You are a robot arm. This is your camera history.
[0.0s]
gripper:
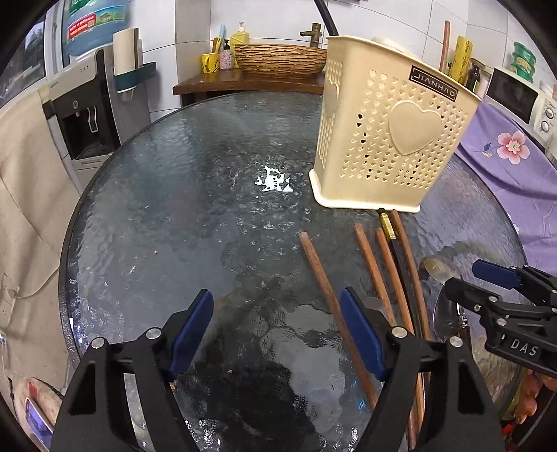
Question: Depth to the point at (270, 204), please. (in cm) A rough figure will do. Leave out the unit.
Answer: 21

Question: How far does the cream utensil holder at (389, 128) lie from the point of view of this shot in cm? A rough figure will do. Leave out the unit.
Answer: 14

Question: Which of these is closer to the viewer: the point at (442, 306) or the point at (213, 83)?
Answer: point at (442, 306)

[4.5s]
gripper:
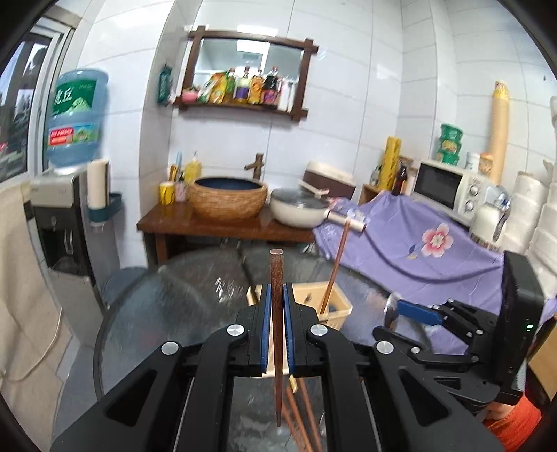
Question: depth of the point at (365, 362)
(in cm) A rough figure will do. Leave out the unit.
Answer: 6

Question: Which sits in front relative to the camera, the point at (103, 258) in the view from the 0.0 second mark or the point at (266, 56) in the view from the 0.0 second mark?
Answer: point at (103, 258) in the view from the 0.0 second mark

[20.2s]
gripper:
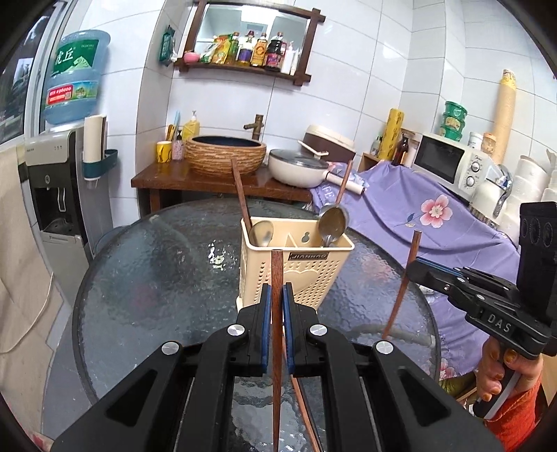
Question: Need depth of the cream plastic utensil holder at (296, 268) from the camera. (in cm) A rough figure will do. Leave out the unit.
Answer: 26

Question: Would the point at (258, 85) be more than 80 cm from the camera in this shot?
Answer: Yep

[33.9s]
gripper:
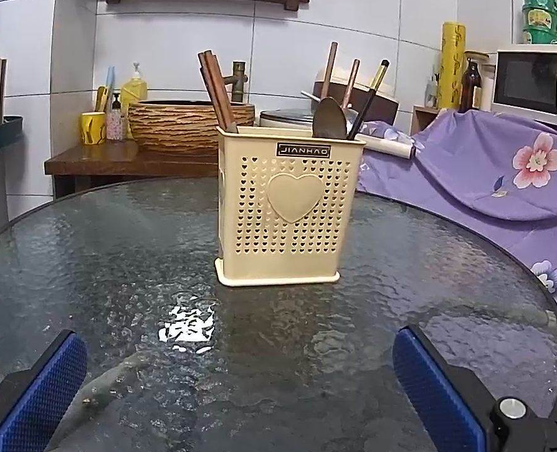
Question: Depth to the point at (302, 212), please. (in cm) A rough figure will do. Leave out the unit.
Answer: 38

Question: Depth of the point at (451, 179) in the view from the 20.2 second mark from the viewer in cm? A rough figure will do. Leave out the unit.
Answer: 75

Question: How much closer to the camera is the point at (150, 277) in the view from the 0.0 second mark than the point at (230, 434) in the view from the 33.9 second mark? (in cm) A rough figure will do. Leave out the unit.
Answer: 7

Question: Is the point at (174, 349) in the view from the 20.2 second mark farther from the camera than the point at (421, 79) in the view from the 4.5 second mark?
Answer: Nope

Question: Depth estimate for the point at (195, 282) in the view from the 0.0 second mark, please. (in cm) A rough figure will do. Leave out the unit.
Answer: 15

